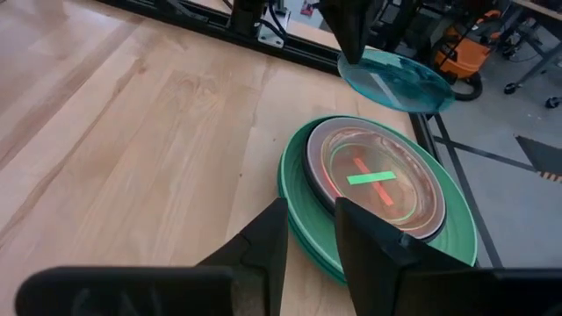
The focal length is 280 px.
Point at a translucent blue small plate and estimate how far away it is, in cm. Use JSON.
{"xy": [392, 80], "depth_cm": 32.8}
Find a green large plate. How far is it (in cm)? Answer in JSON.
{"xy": [311, 222], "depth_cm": 29.4}
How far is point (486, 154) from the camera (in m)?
2.123
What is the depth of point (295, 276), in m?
0.302
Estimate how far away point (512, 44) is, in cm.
354.8
